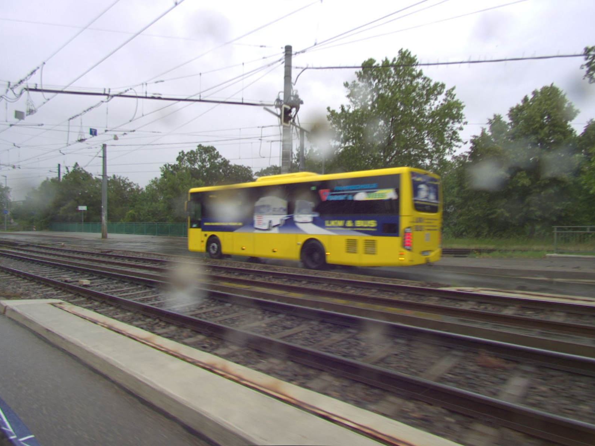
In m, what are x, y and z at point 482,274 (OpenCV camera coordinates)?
(5.55, 1.51, 11.21)

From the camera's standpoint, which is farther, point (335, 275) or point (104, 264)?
point (104, 264)

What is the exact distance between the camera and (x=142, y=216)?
193ft

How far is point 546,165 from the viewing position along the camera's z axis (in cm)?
2783

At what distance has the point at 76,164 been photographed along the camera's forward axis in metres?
60.9

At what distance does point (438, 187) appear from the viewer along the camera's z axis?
944 cm

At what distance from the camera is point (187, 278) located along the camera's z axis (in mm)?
10489

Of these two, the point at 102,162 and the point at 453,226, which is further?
the point at 102,162

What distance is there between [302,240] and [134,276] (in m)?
5.25

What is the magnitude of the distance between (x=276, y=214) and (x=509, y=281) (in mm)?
7352

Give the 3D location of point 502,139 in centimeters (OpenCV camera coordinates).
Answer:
(1524, -605, 2785)

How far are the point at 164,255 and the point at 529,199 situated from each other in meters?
25.9

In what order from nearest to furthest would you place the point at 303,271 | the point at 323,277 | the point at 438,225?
the point at 438,225
the point at 323,277
the point at 303,271

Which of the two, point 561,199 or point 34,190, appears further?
point 34,190

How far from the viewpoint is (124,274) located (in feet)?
36.0

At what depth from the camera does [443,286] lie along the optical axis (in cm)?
872

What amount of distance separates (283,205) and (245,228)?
2.14 metres

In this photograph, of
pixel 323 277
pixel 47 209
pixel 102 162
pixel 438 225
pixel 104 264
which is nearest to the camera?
pixel 438 225

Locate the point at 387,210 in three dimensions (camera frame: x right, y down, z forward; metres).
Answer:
(2.52, -0.32, 10.42)

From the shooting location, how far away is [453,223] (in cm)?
940

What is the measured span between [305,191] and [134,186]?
71.7 meters

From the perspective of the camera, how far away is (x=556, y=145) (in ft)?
88.9

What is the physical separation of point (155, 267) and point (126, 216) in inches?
1875
